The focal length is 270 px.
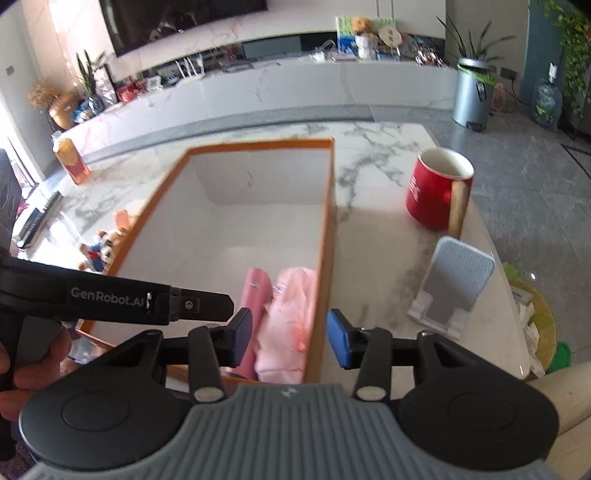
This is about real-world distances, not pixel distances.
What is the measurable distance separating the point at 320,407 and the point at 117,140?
251.5 centimetres

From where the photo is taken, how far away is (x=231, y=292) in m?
0.342

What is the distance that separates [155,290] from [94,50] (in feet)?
8.365

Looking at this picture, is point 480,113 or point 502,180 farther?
point 480,113

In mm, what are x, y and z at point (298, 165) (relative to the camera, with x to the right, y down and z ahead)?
(9, -114, 371)

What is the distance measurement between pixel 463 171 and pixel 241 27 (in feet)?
6.061

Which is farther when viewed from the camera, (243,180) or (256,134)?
(256,134)

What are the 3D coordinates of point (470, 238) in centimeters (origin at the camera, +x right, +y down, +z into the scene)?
(26.2, -1.5, 34.6)

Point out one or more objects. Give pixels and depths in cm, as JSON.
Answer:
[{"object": "red mug", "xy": [437, 188], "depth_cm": 30.7}, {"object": "grey phone stand", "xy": [456, 284], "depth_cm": 24.0}, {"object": "pouch", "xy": [280, 321], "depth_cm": 21.7}]

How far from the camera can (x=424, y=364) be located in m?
0.067

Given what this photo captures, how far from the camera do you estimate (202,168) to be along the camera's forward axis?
1.298 feet

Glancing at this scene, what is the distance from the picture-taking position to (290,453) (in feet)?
0.129

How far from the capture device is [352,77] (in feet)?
4.756

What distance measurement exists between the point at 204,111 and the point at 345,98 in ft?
3.155

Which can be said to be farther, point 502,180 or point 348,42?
point 348,42

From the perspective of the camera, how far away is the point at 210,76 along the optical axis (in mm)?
1519

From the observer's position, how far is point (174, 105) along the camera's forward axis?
165.2 cm

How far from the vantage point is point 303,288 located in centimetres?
24.1
